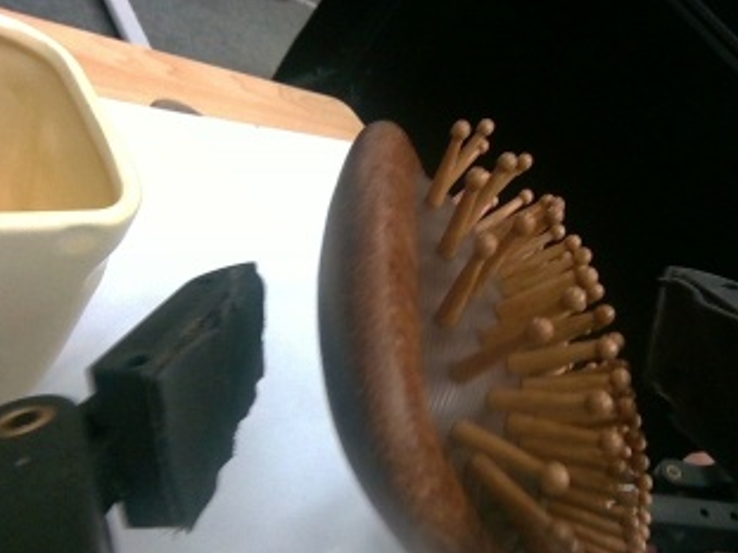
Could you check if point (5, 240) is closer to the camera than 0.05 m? Nope.
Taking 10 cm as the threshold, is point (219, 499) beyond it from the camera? Yep.
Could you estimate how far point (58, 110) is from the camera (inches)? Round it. About 7 in.
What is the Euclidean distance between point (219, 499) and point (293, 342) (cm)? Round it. About 10 cm.
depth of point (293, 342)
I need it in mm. About 304 mm.
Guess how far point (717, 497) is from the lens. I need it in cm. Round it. About 17 cm.
